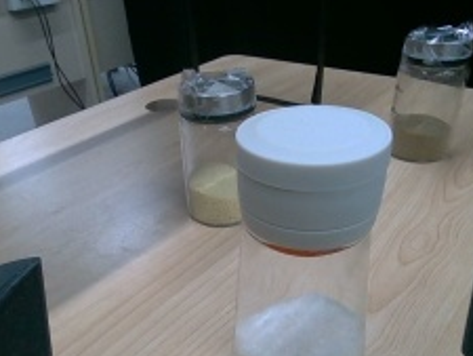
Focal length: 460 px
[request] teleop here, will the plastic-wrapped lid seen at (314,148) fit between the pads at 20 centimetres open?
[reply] Yes.
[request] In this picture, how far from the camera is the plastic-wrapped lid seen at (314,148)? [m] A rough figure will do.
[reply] About 0.19 metres from the camera.
